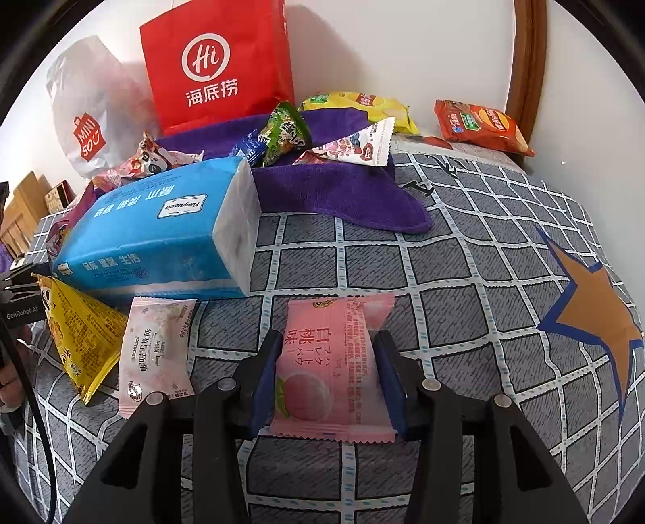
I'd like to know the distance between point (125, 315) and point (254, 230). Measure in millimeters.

110

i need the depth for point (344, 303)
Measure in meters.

0.113

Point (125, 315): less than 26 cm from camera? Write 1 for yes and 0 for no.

1

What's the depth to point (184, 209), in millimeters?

108

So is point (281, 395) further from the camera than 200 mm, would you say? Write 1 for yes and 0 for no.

0

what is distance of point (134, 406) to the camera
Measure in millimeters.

88

